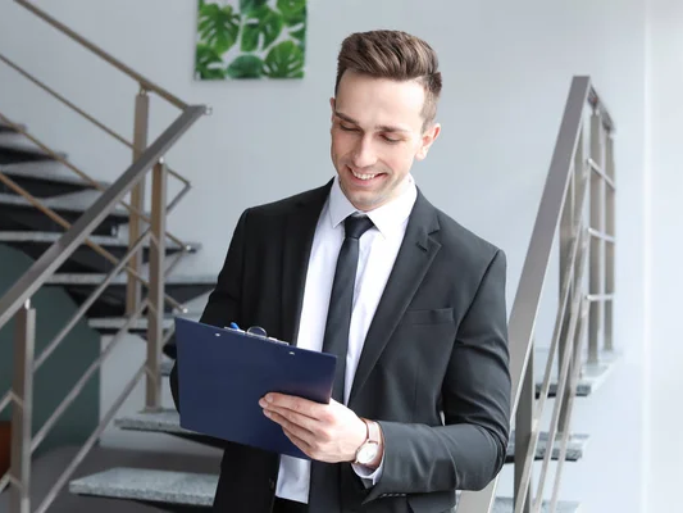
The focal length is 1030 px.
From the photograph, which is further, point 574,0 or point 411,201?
point 574,0

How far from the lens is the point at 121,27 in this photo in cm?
456

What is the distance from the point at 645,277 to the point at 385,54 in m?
2.85

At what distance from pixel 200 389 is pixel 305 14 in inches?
129

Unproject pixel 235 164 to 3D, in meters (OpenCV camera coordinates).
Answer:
(-0.46, -0.39, 4.41)

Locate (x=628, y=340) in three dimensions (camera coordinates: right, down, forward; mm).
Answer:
(1080, 316, 3873)

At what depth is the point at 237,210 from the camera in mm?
4392

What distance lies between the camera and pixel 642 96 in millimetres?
3893

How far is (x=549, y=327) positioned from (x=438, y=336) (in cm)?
279

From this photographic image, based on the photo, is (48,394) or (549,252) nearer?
(549,252)

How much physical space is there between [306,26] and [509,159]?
1036 mm

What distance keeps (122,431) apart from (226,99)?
1500mm

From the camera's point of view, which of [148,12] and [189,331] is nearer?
[189,331]

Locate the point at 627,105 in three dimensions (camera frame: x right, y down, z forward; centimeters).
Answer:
(109, -57, 391)

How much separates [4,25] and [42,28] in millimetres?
191

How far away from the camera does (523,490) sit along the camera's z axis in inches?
80.1

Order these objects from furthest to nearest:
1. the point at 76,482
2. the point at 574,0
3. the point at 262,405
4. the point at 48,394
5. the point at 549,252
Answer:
the point at 48,394 > the point at 574,0 > the point at 76,482 > the point at 549,252 > the point at 262,405

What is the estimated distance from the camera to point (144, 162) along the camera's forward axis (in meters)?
3.20

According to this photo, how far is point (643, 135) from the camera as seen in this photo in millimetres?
3885

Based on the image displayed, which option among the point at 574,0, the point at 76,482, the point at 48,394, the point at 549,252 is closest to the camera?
the point at 549,252

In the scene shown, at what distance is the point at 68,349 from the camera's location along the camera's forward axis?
4.66 m

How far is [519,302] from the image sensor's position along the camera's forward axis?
2.09m

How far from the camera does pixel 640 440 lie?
3.86m
